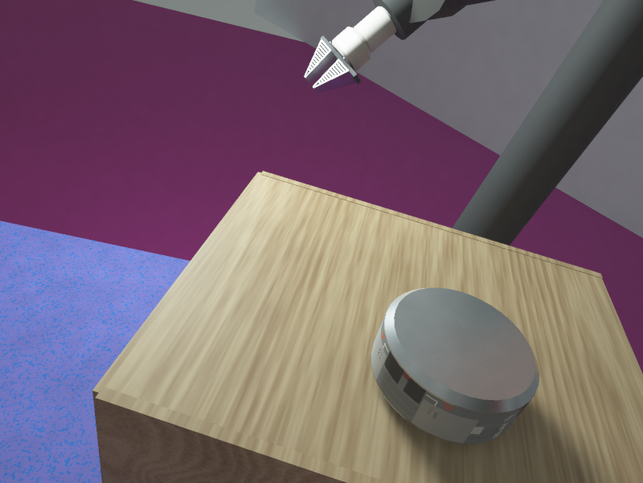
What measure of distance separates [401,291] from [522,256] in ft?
0.444

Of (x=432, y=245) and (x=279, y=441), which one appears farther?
(x=432, y=245)

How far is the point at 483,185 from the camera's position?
58.7cm

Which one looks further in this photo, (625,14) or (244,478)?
(625,14)

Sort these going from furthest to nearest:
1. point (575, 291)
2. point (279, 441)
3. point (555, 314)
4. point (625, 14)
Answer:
point (625, 14) > point (575, 291) > point (555, 314) > point (279, 441)

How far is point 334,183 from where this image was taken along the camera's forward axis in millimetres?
2536

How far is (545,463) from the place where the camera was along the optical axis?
247 millimetres

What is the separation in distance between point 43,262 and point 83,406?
0.883ft

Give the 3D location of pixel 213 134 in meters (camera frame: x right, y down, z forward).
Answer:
(-0.600, -0.591, 2.681)

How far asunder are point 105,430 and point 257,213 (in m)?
0.184

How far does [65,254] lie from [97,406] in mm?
602

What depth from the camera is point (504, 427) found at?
240 millimetres

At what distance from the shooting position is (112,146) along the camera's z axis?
7.709 feet

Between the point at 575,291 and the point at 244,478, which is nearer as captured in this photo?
the point at 244,478

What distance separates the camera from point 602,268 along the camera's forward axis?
95.33 inches

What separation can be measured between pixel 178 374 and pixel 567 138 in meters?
0.451

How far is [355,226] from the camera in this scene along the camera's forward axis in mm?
385

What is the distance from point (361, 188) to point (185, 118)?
1.099 m

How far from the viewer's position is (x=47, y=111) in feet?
8.175

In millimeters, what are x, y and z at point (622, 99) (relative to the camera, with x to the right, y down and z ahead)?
(299, -141, 481)

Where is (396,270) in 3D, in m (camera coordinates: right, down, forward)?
(0.054, 0.021, 0.350)

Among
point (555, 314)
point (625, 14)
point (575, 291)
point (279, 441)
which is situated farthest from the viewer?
point (625, 14)

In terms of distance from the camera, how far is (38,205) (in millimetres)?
1883
